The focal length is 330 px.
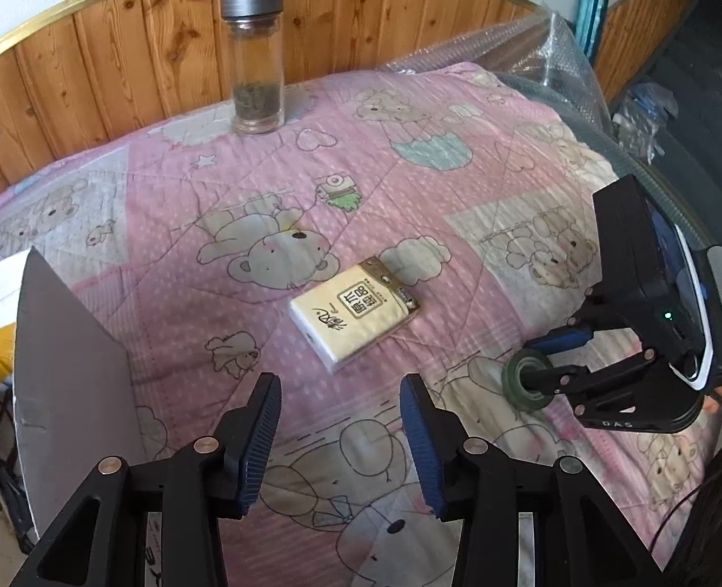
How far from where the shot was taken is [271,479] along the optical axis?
0.567ft

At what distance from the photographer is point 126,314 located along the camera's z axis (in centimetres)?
21.4

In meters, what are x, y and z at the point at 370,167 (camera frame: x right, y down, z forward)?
(0.012, -0.134, 0.340)

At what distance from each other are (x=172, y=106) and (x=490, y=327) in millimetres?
488

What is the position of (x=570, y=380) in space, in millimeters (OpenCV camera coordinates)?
(138, 56, 183)

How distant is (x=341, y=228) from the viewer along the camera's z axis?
0.28 meters

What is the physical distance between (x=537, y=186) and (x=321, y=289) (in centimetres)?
32.4

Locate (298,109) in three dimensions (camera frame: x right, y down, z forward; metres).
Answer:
(-0.081, -0.248, 0.398)

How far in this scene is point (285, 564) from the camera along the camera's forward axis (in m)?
0.14

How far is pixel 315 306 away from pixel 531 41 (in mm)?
847

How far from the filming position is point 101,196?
278 millimetres

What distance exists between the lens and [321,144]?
0.35m

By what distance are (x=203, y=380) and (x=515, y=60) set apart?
2.925ft

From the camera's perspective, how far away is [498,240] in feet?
1.00

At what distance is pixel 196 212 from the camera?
27.8 cm

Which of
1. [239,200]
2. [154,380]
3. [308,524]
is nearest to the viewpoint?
[308,524]

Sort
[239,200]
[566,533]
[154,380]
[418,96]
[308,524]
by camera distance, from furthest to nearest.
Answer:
[418,96]
[239,200]
[154,380]
[308,524]
[566,533]

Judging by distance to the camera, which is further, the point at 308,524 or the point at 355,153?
the point at 355,153

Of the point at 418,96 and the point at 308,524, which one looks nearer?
the point at 308,524

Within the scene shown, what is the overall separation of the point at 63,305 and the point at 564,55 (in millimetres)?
1019

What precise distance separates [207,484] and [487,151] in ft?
1.49

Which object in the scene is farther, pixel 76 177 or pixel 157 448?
pixel 76 177

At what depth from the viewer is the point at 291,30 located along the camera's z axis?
375 millimetres
